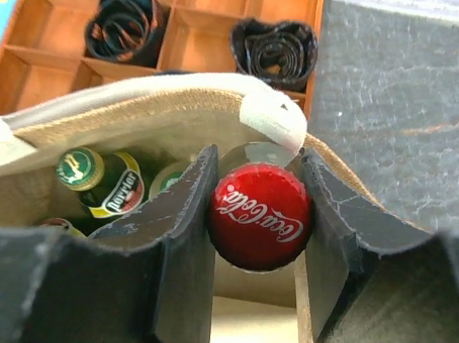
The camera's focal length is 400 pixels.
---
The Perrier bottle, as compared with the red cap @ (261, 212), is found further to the left in the image.
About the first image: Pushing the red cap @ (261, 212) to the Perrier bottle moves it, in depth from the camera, farther
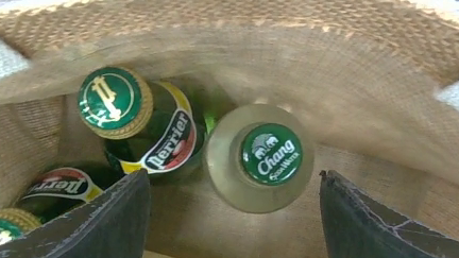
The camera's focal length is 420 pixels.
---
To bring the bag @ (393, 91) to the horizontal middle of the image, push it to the left.
